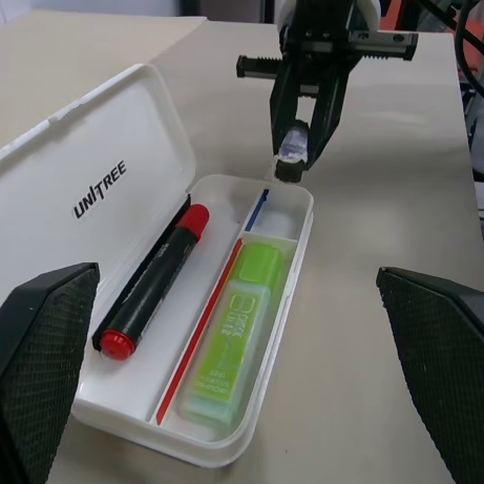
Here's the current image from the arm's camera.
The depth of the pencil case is 17.6 centimeters.
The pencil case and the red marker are 7.1 centimeters apart.
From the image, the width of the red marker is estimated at 1.7 centimeters.
